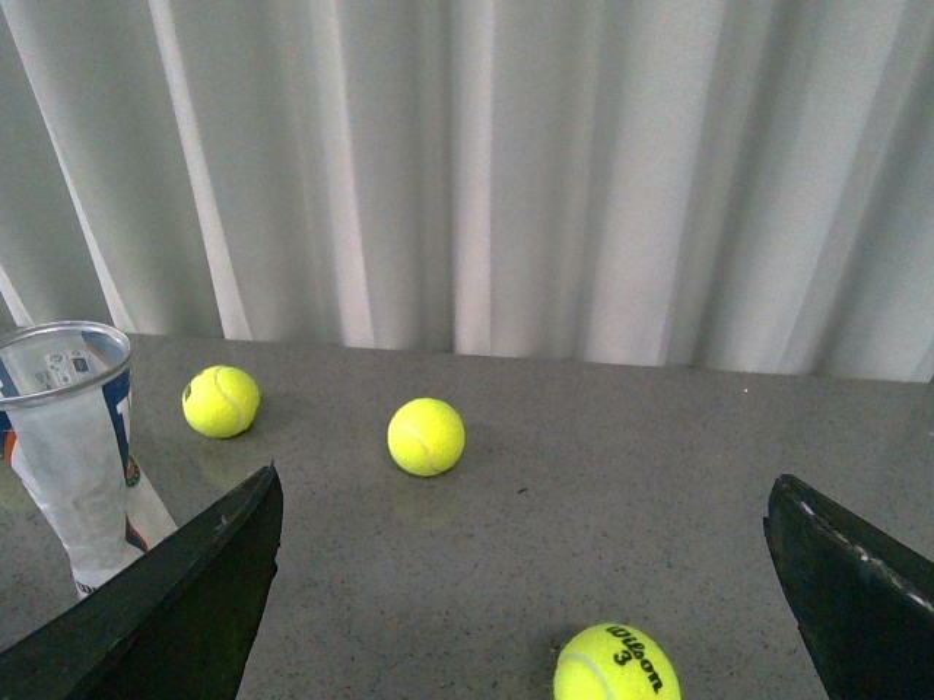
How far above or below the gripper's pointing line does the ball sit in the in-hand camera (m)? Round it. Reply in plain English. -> That's 0.23 m down, gripper frame.
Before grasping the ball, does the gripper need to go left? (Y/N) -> N
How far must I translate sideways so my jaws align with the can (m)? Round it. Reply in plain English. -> Estimate: 0.19 m to the left.
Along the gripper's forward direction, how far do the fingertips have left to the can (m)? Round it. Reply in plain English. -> Around 0.13 m to go.
